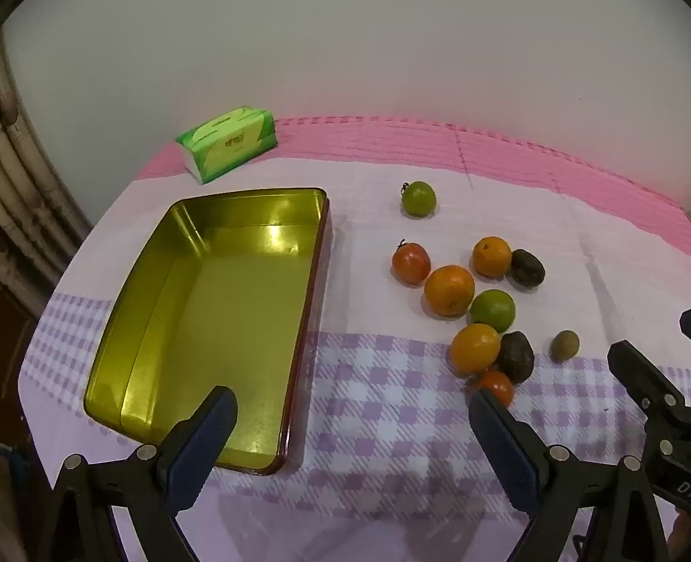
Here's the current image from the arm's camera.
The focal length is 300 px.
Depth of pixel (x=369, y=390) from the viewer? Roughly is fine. 0.20 m
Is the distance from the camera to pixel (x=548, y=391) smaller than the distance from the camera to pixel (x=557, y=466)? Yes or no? no
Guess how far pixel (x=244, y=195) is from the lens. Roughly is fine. 0.27 m
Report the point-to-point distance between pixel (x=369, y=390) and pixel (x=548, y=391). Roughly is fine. 0.14 m
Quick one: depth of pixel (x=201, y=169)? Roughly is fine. 0.36 m
